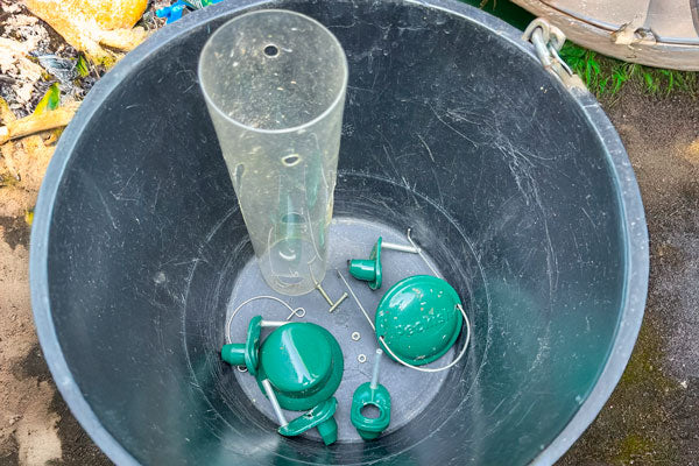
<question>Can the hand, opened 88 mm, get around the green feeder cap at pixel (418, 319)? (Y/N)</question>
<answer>Y</answer>
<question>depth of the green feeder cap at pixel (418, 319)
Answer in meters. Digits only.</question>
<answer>0.657</answer>
